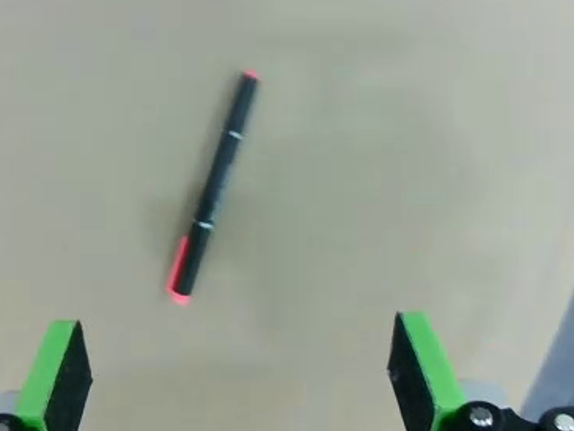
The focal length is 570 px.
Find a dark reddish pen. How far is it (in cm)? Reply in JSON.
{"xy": [191, 249], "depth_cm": 31.1}
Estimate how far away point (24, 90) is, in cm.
29.9
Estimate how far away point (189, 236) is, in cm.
31.2
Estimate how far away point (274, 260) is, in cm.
32.7
